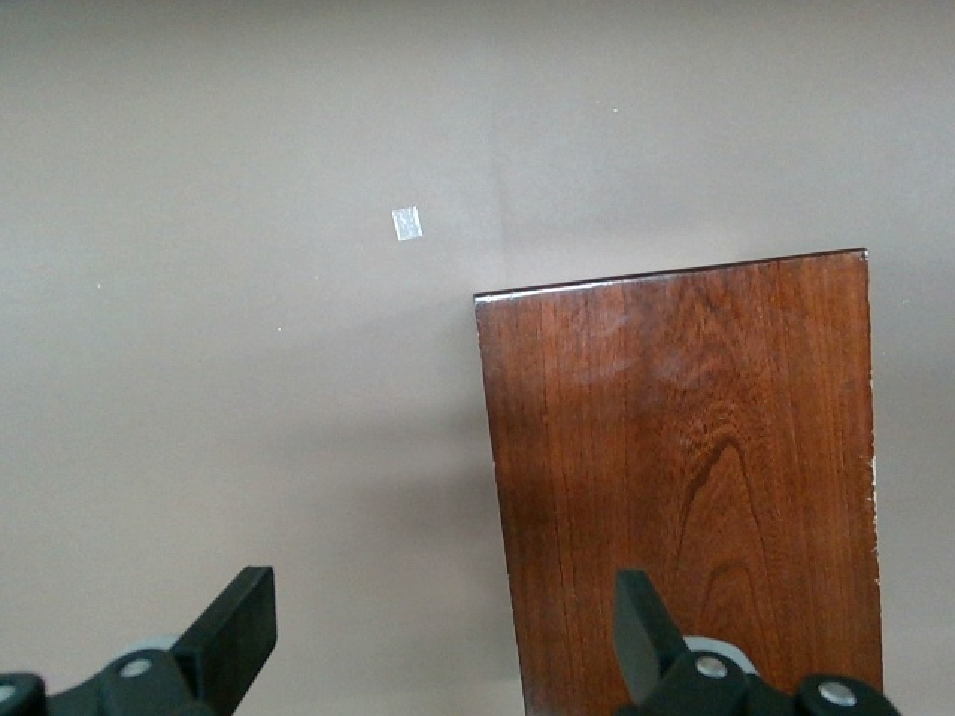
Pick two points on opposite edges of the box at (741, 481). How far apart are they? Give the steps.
True span ≈ 25.1 cm
Edges: (502, 508), (872, 467)
Span in pixels = sqrt((872 - 502)^2 + (508 - 467)^2) = 372 px
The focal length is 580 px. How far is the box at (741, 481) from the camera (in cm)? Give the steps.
Depth = focal length * true span / span in pixels = 580 * 25.1 / 372 = 39.1 cm
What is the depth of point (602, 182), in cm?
56.1
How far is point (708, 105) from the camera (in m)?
0.552
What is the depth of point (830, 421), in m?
0.380
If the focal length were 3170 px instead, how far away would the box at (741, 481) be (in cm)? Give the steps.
Depth = focal length * true span / span in pixels = 3170 * 25.1 / 372 = 213.9 cm
